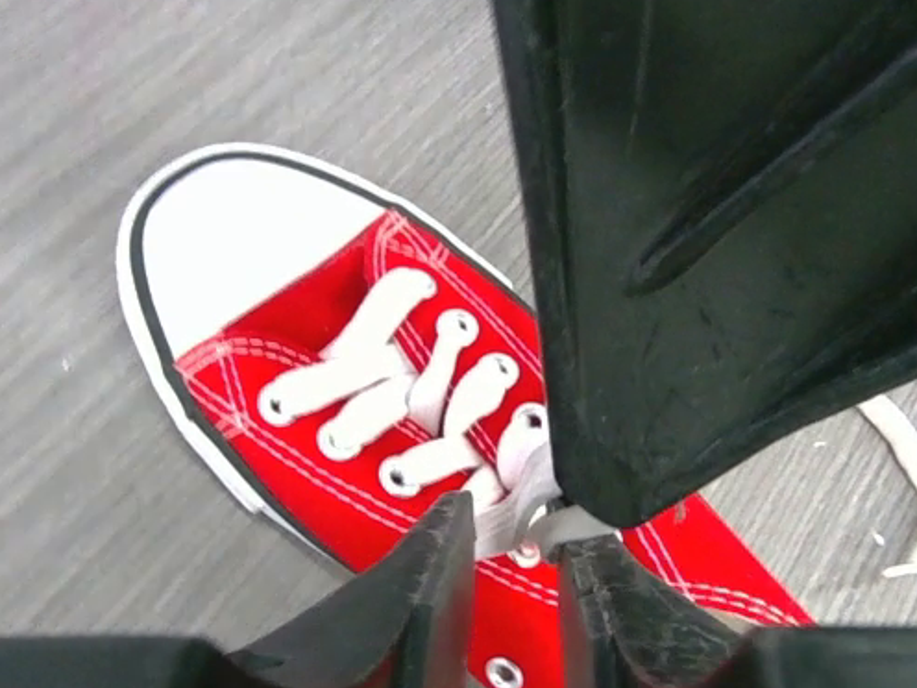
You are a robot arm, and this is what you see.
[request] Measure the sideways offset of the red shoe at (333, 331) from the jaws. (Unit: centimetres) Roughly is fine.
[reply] The side-to-side move that centers the gripper on the red shoe at (333, 331) is 4 centimetres to the left.
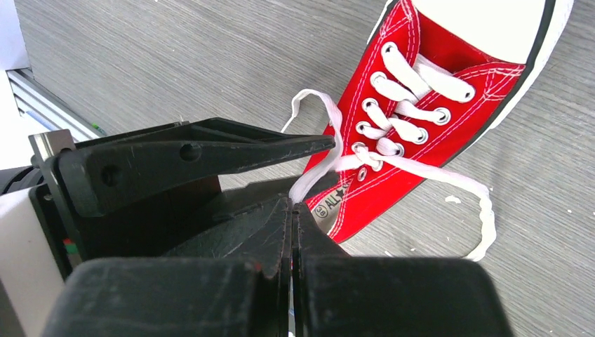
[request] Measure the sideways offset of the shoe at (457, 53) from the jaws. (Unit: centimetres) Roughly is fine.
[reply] The side-to-side move that centers the gripper on the shoe at (457, 53) is 8 centimetres to the right.
